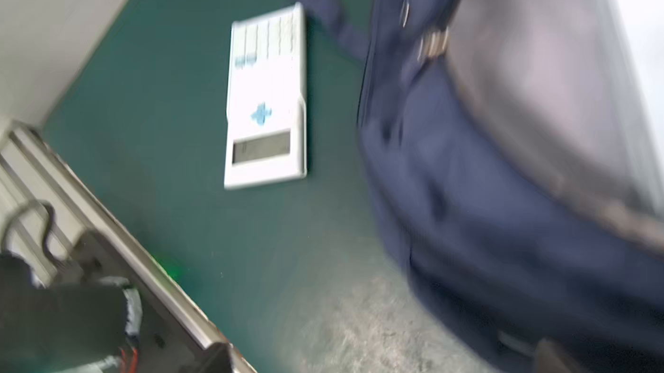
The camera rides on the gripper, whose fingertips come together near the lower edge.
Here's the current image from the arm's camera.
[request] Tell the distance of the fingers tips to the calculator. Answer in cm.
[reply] ~26.7 centimetres
